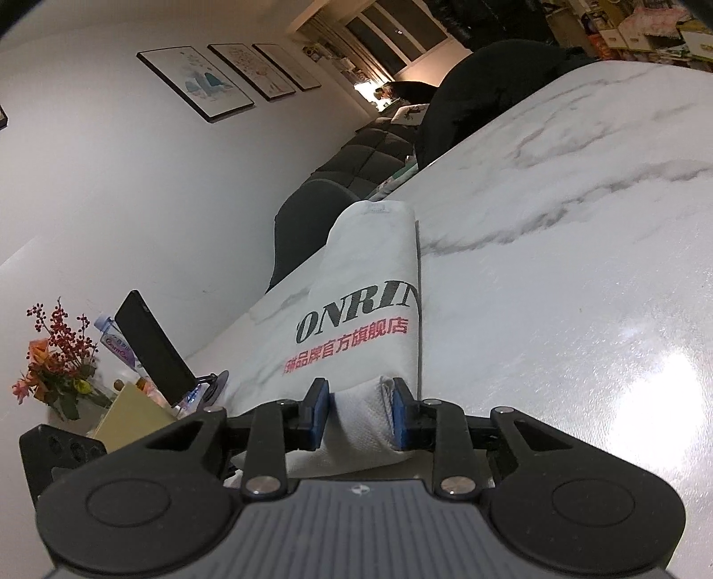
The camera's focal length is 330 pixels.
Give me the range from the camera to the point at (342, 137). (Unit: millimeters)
2523 mm.
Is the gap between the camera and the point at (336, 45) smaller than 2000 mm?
No.
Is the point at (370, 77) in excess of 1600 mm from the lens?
Yes.
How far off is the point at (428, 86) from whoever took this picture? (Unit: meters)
3.212 m.
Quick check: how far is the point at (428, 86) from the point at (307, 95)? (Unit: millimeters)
1704 mm.
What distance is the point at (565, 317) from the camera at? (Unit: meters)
0.130 m.
